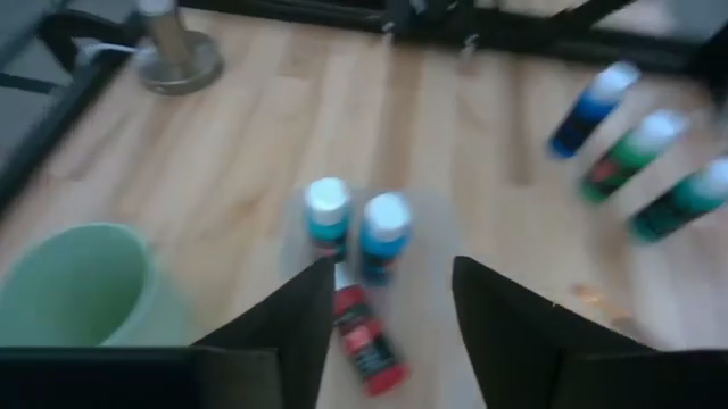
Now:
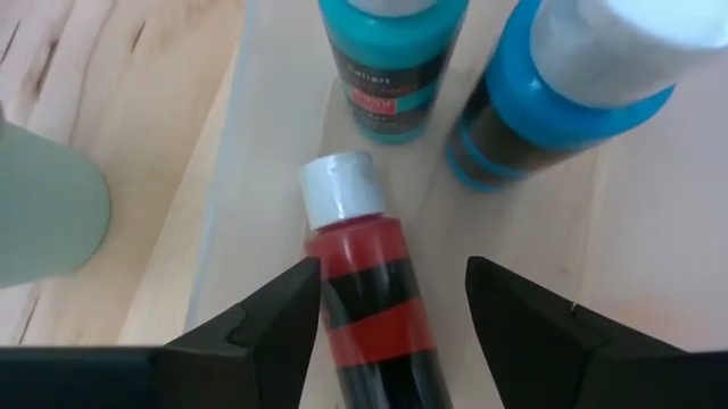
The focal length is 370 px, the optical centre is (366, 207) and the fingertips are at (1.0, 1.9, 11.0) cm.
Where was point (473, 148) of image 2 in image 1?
[366, 264]
